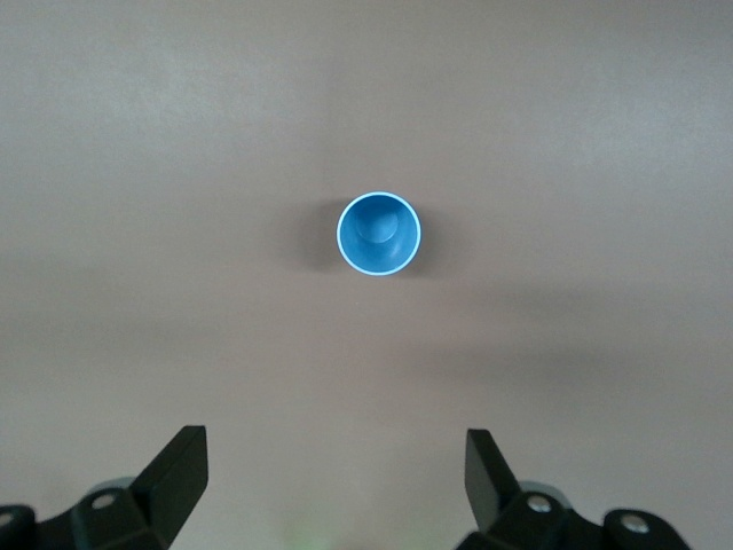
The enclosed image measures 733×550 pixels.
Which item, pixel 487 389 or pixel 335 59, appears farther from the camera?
pixel 487 389

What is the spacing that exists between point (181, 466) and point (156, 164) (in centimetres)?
45.2

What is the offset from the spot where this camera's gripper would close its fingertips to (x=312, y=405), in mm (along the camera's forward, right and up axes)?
(404, -63, -105)

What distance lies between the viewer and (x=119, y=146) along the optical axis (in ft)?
1.62

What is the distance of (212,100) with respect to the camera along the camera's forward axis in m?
0.48

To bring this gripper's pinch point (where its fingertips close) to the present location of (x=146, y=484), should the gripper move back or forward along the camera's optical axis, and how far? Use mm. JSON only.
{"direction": "back", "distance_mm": 50}

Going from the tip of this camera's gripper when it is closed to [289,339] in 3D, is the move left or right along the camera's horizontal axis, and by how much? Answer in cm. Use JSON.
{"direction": "left", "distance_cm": 8.8}

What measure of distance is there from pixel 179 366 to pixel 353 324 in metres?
0.23

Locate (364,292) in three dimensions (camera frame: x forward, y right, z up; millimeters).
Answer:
(533, -6, -19)

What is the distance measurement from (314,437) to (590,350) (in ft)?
1.21

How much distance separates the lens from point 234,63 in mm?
474

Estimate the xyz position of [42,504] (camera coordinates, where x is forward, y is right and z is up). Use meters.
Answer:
(0.603, -0.447, -0.312)

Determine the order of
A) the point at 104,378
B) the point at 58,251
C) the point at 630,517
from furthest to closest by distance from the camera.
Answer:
the point at 104,378 > the point at 58,251 > the point at 630,517

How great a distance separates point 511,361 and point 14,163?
62.8cm

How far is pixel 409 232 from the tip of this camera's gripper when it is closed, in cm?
31.6

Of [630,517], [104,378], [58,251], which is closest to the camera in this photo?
[630,517]

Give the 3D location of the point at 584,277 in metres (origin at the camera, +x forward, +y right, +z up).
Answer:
(0.528, 0.258, -0.001)

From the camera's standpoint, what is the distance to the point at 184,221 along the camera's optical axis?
514mm

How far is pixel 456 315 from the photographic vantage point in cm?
54.0

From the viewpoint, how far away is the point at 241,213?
512mm

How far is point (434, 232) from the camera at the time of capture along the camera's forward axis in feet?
1.70

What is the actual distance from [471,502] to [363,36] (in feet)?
1.52

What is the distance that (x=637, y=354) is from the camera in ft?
1.81

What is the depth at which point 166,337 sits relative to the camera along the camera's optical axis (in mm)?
546

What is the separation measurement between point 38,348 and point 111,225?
0.630 ft

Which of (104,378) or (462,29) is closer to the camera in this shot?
(462,29)
